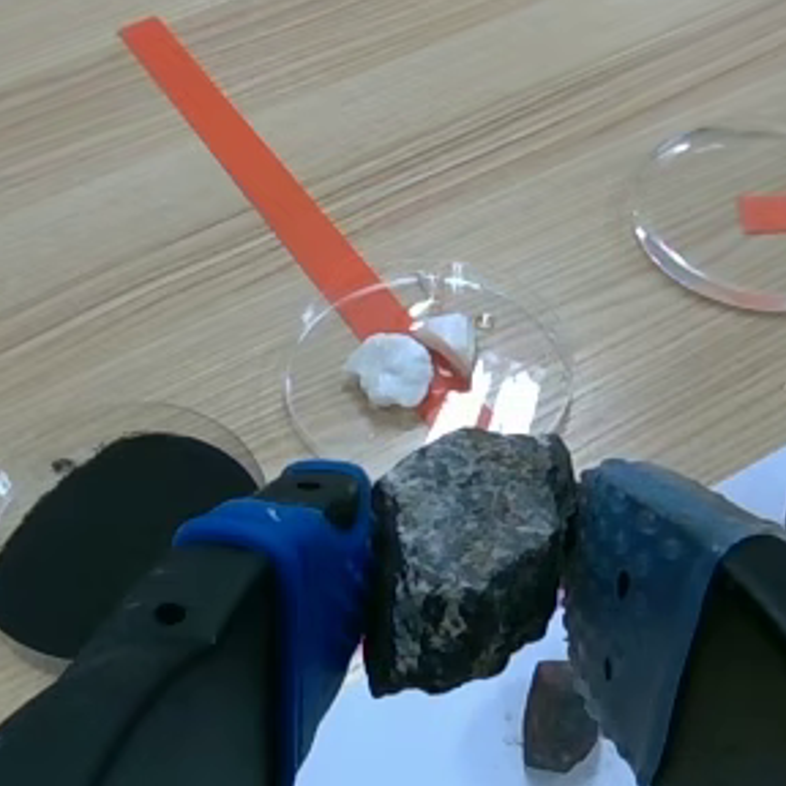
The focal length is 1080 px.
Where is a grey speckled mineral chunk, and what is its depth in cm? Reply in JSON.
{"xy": [478, 508], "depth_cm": 13.9}
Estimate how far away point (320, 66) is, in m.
0.429
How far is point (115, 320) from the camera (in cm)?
35.6
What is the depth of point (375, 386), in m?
0.321
